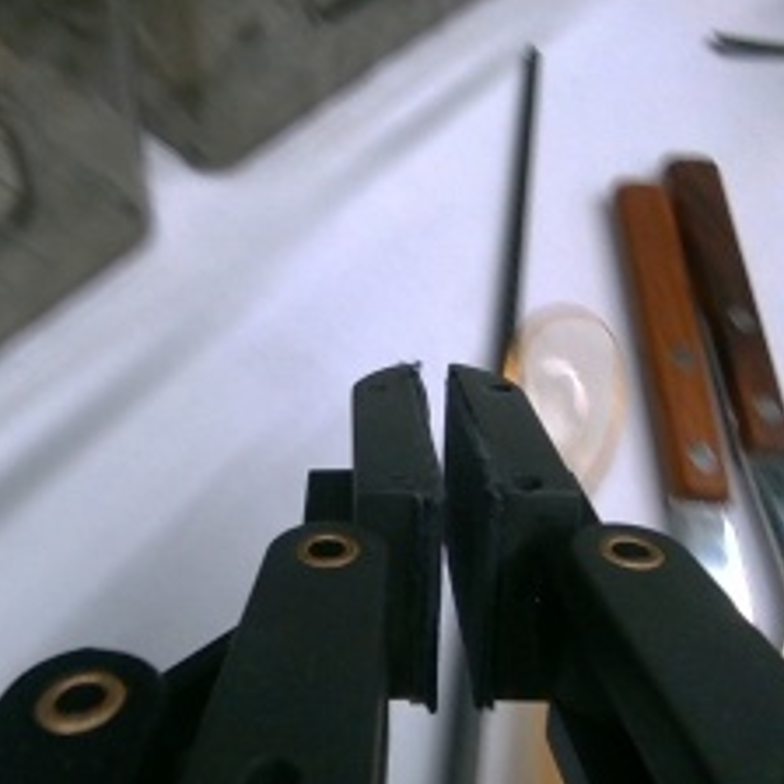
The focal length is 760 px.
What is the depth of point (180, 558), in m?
0.155
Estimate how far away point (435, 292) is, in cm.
19.9
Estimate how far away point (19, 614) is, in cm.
14.5
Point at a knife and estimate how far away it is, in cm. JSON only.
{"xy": [677, 365], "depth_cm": 18.3}
